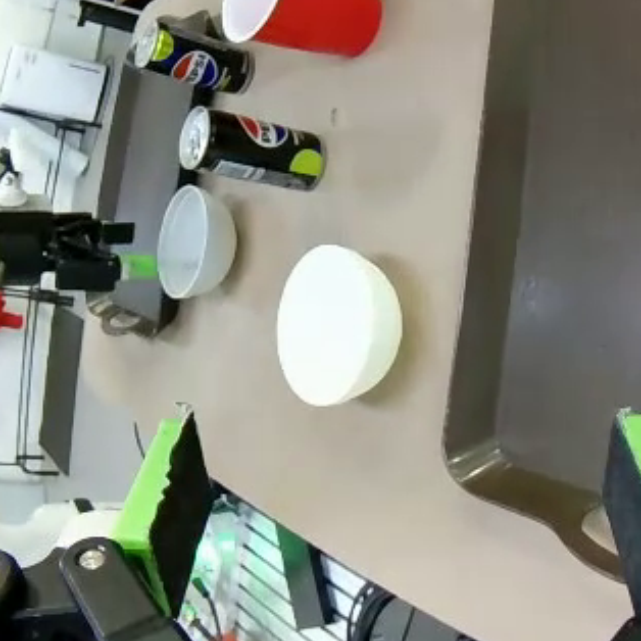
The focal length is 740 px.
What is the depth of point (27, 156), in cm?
429.6
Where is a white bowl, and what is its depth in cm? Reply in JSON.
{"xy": [196, 235], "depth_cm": 71.6}
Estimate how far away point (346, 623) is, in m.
0.730
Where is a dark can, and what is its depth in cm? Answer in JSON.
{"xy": [233, 145], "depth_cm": 57.0}
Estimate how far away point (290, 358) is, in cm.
53.8
